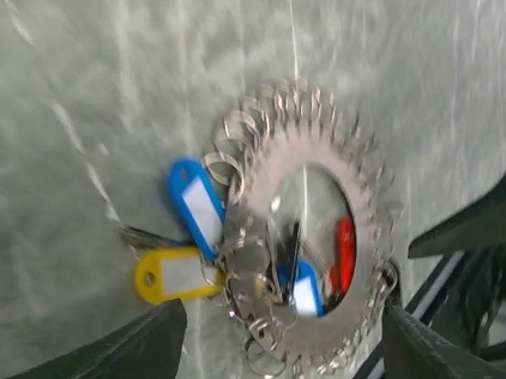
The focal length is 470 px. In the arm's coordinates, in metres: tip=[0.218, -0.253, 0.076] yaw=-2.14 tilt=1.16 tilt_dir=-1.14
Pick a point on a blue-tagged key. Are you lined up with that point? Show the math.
Blue-tagged key: at (196, 204)
Where the gripper would land, going straight down: (156, 299)
Error right in the image ≈ 0.012 m
Error up in the image ≈ 0.040 m
Image right, in the arm's axes = (cos(yaw), sin(yaw)) = (cos(-2.14), sin(-2.14)) = (-0.539, -0.842)
Image up, in the arm's axes = (-sin(yaw), cos(yaw)) = (0.842, -0.539)
Move = error right * image right + error up * image up = 0.012 * (-0.539, -0.842) + 0.040 * (0.842, -0.539) = (0.027, -0.032) m
Goal = tip + move = (0.218, -0.253) + (0.027, -0.032) = (0.245, -0.285) m
Distance to move = sqrt(0.027^2 + (-0.032)^2) = 0.042 m
Lined up (within 0.02 m)? 0.042 >= 0.02, so no
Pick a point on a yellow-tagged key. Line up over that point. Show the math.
Yellow-tagged key: at (167, 276)
Where the gripper would land, going straight down: (156, 299)
Error right in the image ≈ 0.006 m
Error up in the image ≈ 0.010 m
Image right, in the arm's axes = (cos(yaw), sin(yaw)) = (cos(-2.14), sin(-2.14)) = (-0.539, -0.842)
Image up, in the arm's axes = (-sin(yaw), cos(yaw)) = (0.842, -0.539)
Move = error right * image right + error up * image up = 0.006 * (-0.539, -0.842) + 0.010 * (0.842, -0.539) = (0.005, -0.010) m
Goal = tip + move = (0.218, -0.253) + (0.005, -0.010) = (0.223, -0.263) m
Distance to move = sqrt(0.005^2 + (-0.010)^2) = 0.011 m
Lined up before the move (within 0.02 m)? 0.011 < 0.02, so yes
